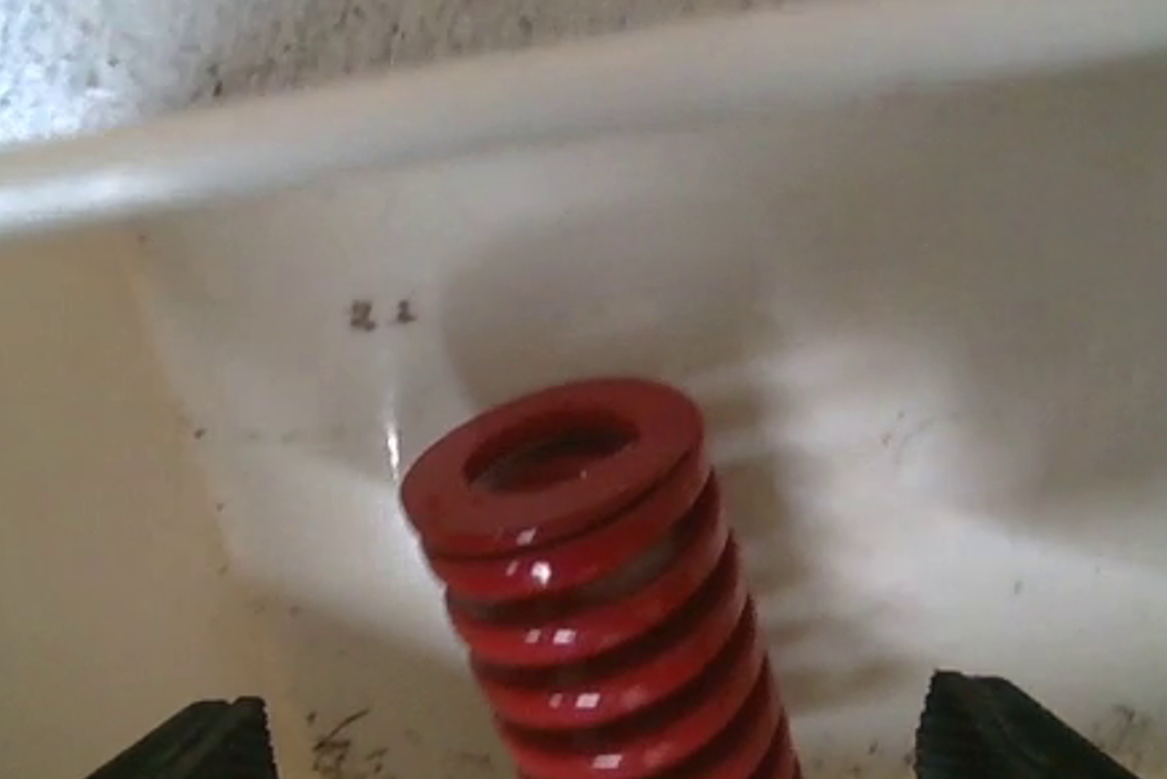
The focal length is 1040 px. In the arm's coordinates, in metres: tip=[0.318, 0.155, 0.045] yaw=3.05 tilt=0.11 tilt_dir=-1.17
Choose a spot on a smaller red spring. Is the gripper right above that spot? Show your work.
Smaller red spring: pixel (566, 512)
Where the gripper would land: (577, 740)
Offset right in the image ≈ -0.001 m
Offset up in the image ≈ 0.022 m
Image right, in the arm's axes = (cos(yaw), sin(yaw)) = (cos(3.05), sin(3.05)) = (-0.996, 0.091)
Image up, in the arm's axes = (-sin(yaw), cos(yaw)) = (-0.091, -0.996)
Move = offset right * image right + offset up * image up = -0.001 * (-0.996, 0.091) + 0.022 * (-0.091, -0.996) = (-0.001, -0.022) m
Goal = tip + move = (0.318, 0.155) + (-0.001, -0.022) = (0.317, 0.133) m
Length of the move = sqrt((-0.001)^2 + (-0.022)^2) = 0.022 m
Lined up (within 0.02 m)? 0.022 >= 0.02, so no
